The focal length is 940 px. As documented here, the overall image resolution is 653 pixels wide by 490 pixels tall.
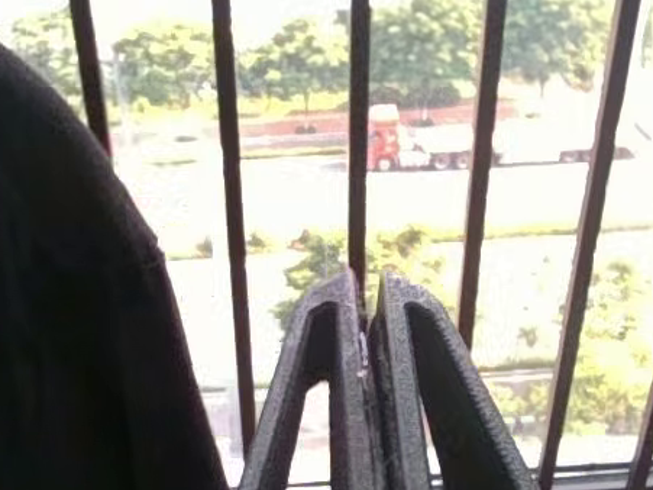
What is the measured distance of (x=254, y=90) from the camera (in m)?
0.948

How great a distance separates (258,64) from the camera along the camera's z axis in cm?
93.6

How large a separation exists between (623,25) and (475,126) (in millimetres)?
164

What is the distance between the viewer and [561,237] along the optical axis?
1075 millimetres

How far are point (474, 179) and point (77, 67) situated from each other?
1.350 ft

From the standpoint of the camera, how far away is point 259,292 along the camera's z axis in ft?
3.540

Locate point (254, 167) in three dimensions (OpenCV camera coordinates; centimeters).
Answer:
(-7.7, -7.9, 99.4)

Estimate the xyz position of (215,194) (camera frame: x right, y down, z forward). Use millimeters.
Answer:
(-118, -52, 1001)

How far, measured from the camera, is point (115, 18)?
2.941ft

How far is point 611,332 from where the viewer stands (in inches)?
46.07

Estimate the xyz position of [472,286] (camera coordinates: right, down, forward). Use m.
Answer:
(0.160, 0.046, 1.072)

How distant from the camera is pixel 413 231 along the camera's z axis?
3.464ft

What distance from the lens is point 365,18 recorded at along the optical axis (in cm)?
90.7

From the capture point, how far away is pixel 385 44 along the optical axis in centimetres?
93.5
